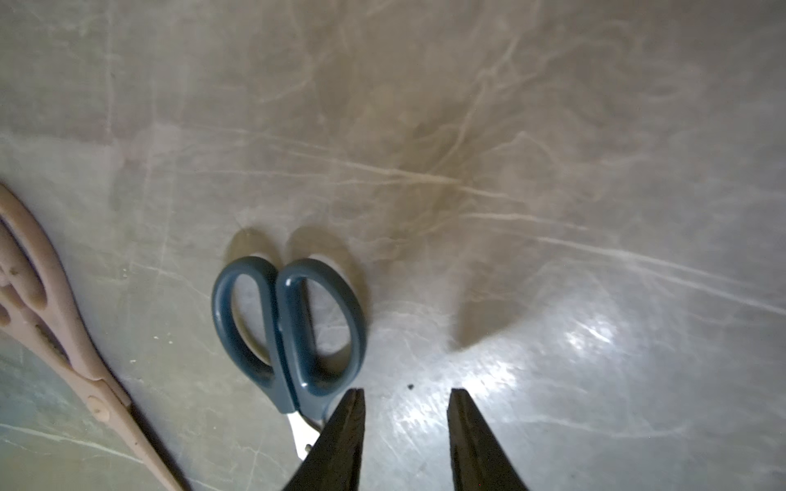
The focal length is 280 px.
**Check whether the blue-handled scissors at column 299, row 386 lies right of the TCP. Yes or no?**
no

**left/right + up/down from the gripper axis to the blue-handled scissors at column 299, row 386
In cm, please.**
left by 4.8 and down by 2.3

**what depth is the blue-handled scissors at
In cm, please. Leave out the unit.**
12.7

